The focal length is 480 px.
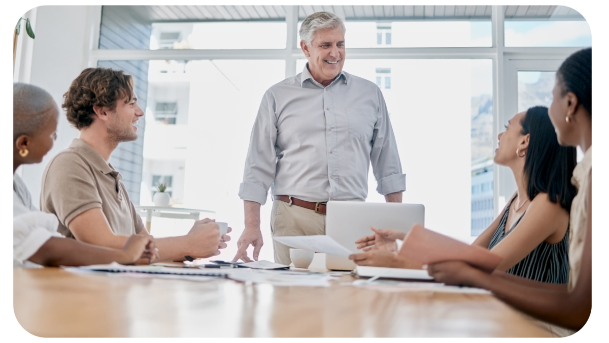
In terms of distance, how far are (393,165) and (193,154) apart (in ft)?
8.76

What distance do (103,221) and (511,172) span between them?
3.73 metres

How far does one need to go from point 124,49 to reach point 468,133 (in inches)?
136

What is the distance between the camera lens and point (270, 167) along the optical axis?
2.40 m

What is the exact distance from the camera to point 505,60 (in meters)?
4.34

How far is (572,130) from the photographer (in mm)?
822

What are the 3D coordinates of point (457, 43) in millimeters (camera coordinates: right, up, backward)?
(1404, 1169, -4383)

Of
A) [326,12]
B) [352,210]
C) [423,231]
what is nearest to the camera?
[423,231]

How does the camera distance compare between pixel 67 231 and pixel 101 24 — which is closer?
pixel 67 231

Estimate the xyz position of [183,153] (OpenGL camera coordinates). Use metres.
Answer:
(-1.18, 0.18, -4.67)

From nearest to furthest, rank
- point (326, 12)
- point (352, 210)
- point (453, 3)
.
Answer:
point (453, 3), point (352, 210), point (326, 12)

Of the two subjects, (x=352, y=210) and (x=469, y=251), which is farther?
(x=352, y=210)

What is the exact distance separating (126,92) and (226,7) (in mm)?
3192

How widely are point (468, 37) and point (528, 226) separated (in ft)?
11.6

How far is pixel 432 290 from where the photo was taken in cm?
90

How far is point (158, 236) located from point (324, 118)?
107 inches

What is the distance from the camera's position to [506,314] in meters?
0.68

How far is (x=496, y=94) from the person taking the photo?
4.30 m

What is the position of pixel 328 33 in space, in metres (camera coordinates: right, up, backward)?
(0.12, 0.68, -2.36)

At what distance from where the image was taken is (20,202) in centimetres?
99

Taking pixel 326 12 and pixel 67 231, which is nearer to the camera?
pixel 67 231

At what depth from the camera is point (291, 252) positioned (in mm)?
1726

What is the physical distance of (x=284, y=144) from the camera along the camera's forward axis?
2426mm
